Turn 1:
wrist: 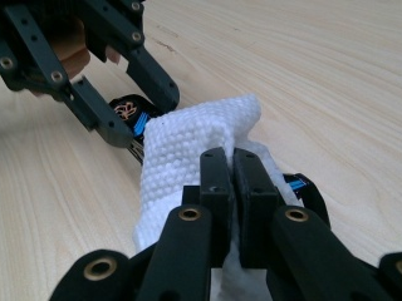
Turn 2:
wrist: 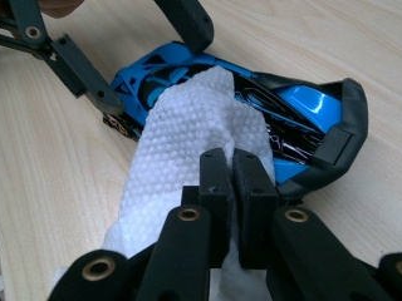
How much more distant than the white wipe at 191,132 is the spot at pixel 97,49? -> 141 millimetres.
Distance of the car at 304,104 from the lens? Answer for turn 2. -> 125 millimetres.
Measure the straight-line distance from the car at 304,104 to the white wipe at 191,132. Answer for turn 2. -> 61 millimetres.
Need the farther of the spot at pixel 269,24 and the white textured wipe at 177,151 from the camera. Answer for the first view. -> The spot at pixel 269,24.
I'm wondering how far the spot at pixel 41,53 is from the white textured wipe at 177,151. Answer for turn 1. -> 96 millimetres.
